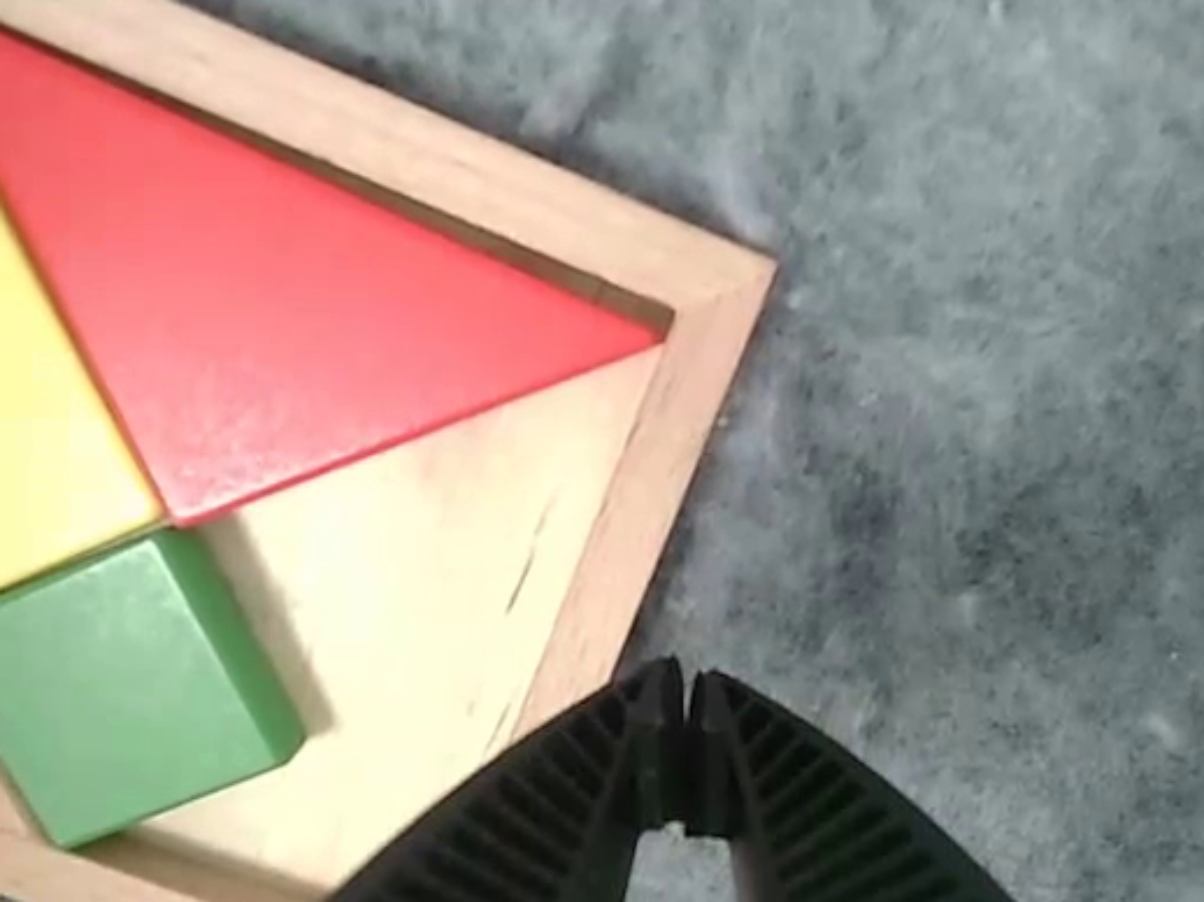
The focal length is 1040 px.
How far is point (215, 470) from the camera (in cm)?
13.8
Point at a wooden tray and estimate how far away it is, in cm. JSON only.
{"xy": [442, 589], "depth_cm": 15.1}
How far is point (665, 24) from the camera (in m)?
0.14
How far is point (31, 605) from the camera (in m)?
0.14
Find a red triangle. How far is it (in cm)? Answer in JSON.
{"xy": [270, 326], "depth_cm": 13.5}
